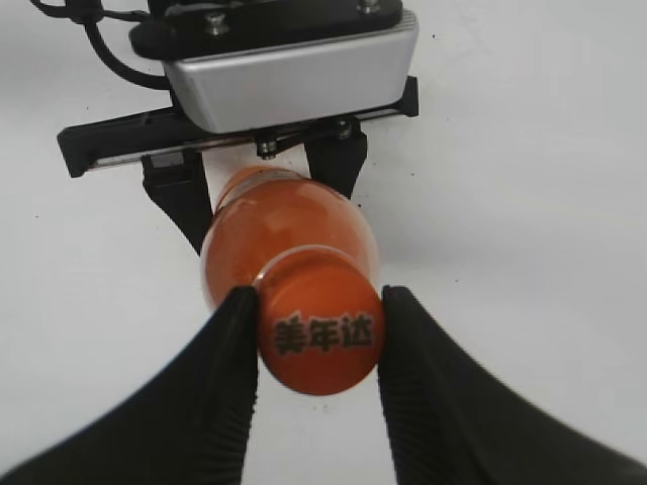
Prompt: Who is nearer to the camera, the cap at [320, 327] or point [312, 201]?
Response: cap at [320, 327]

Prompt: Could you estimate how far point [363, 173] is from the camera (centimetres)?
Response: 35.3

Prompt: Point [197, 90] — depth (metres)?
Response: 0.135

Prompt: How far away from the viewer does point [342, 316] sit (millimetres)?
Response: 108

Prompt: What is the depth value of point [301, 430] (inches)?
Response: 14.5

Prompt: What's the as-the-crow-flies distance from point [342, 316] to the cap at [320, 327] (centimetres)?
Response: 0.5

